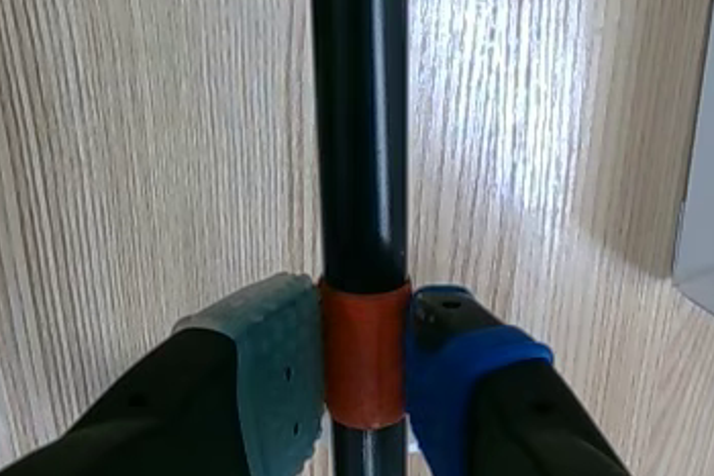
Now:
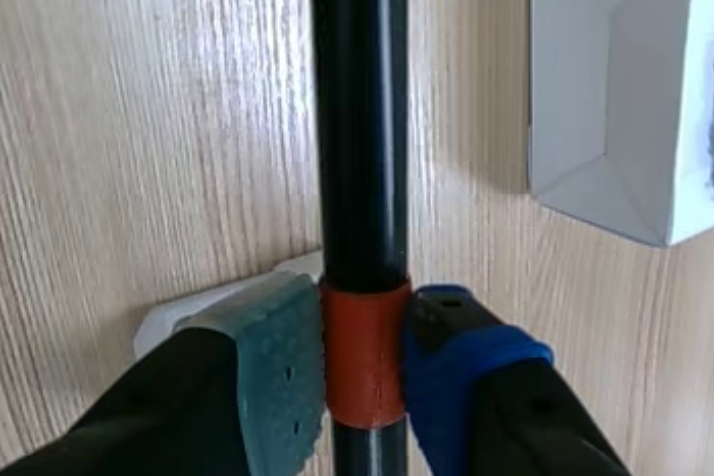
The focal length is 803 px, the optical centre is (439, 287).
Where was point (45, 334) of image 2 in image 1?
[100, 348]
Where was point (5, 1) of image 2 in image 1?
[97, 2]
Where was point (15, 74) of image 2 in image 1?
[99, 80]
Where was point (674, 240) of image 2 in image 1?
out of view
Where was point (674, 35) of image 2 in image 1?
out of view
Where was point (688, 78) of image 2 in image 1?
out of view
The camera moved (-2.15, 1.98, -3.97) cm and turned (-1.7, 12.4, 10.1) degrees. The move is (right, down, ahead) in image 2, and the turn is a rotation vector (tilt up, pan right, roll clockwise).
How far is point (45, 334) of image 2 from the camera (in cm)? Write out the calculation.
In image 1: (100, 348)
Lens distortion: small
Without the rotation = (100, 348) rotated by (1.7, -12.4, -10.1) degrees = (-110, 412)
Parallax in x = -110 - 45 = -155 px
Pixels from centre = -110 - 439 = -549 px
Depth = (focal length * move right - pixels from centre * move ahead) / parallax = (803 * (-2.15) - (-549) * (-3.97)) / (-155) = (-1726.45 - 2179.53) / (-155) = -3905.98 / (-155) = 25.2 cm
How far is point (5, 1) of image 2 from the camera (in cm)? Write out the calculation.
In image 1: (97, 2)
Lens distortion: too large to triangulate
Depth by eye ~ 21.4 cm
